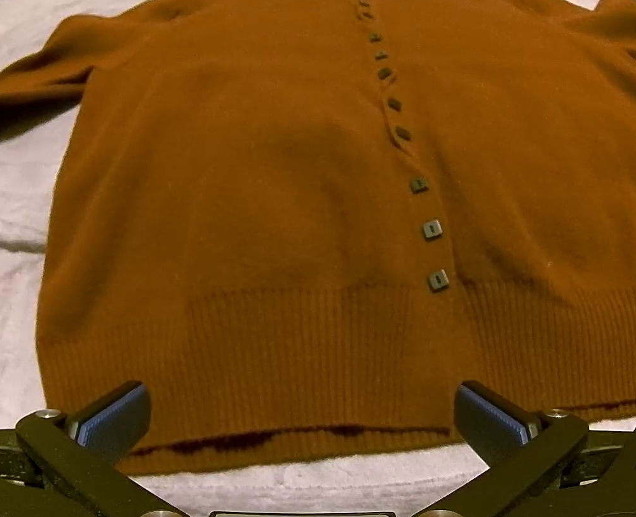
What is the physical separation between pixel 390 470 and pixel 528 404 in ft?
0.245

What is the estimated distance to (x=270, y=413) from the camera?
0.679 feet

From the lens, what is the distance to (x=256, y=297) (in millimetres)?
234

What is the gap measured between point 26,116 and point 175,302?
0.801 ft

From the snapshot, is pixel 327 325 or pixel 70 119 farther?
pixel 70 119

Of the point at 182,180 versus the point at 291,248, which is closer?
the point at 291,248

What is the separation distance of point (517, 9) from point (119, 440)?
49.7 centimetres

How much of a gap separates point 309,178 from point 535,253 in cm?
13.1

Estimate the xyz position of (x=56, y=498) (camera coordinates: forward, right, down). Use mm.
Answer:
(59, -40, 37)

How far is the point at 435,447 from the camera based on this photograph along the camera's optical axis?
20.3 centimetres

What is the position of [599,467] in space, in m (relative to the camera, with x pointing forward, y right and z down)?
(0.076, 0.056, 0.041)

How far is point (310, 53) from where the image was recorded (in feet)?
1.145

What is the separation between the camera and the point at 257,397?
21.1cm

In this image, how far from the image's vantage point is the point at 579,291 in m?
0.233

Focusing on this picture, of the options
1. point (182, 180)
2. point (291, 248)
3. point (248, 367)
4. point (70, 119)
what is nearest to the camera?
point (248, 367)

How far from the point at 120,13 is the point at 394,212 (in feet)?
1.357

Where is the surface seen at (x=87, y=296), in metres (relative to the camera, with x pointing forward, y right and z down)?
(0.245, -0.128, 0.020)

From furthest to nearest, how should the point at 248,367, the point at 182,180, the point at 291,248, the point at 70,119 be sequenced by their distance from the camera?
the point at 70,119 > the point at 182,180 > the point at 291,248 > the point at 248,367

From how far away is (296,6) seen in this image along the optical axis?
1.344 ft

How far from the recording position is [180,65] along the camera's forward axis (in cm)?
34.1

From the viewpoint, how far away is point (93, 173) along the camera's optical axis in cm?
28.1

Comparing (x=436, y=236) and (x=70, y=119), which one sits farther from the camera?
(x=70, y=119)

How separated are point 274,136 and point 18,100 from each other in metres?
0.226
